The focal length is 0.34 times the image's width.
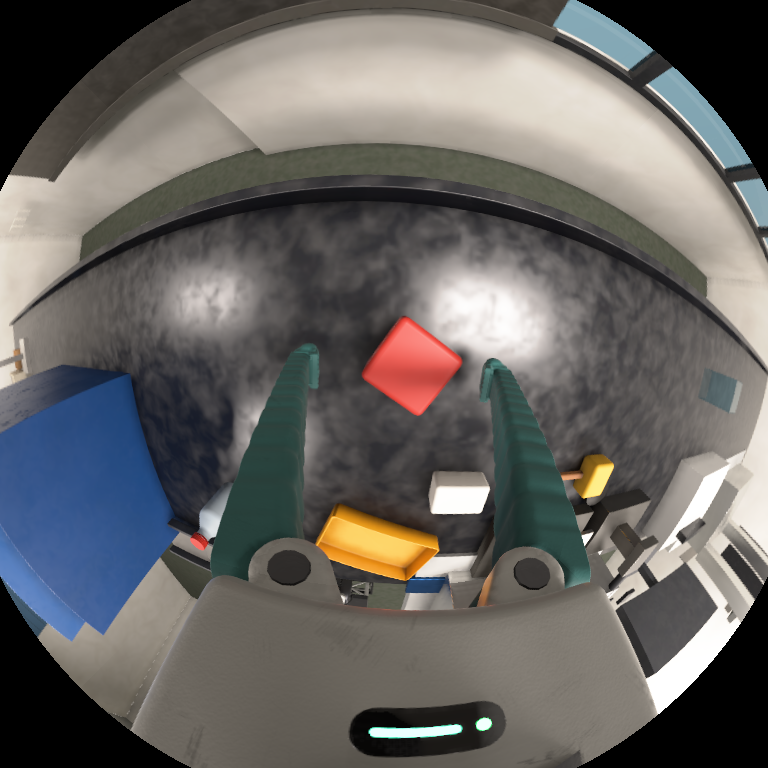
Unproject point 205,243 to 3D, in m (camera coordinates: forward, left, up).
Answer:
(0.319, 0.302, 0.237)

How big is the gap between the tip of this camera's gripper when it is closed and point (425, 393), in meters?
0.041

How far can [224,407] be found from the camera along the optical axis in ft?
1.319

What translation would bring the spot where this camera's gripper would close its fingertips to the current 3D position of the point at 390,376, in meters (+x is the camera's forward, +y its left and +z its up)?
(-0.004, 0.012, -0.009)

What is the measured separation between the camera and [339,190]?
26.2 centimetres

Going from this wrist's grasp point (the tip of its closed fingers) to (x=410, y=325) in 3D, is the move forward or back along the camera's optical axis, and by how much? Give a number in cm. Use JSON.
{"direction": "back", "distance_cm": 2.1}

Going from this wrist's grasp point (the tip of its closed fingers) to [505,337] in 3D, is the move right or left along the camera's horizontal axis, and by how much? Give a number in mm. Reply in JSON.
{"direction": "right", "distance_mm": 157}

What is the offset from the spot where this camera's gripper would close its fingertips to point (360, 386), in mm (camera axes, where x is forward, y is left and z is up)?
(75, 54, -21)

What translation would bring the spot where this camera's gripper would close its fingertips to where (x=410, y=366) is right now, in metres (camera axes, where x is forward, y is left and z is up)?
(-0.008, -0.011, 0.002)

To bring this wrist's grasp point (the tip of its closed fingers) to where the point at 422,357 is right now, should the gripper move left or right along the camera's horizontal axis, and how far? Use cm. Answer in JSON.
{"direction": "right", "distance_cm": 2.4}

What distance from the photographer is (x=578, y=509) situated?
417 millimetres

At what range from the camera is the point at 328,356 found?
0.367 metres

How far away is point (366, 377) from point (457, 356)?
0.357ft

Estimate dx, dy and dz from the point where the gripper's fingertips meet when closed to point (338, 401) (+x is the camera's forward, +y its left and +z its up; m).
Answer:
(0.084, 0.088, -0.044)

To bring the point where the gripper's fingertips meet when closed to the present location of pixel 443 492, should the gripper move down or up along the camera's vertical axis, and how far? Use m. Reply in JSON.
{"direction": "down", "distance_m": 0.184}

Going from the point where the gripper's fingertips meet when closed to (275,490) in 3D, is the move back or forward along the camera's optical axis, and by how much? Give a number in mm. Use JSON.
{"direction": "back", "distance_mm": 232}

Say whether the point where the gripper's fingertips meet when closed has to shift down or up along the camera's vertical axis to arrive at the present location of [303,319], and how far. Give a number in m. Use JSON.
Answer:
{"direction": "up", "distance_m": 0.075}

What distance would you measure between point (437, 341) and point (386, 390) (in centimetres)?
8.2

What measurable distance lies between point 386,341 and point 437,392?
3.34 inches

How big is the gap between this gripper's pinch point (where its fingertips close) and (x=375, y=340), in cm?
7.7
